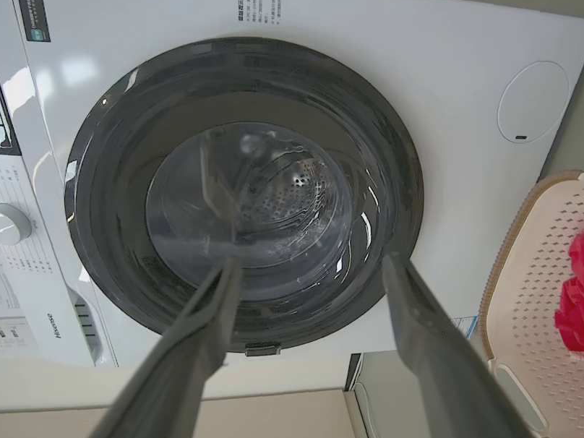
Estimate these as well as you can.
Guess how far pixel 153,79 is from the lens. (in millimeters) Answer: 430 millimeters
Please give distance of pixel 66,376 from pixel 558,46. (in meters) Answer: 1.708 meters
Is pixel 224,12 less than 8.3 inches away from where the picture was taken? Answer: Nope
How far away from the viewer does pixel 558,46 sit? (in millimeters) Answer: 479 millimeters
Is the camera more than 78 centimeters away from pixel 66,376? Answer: Yep
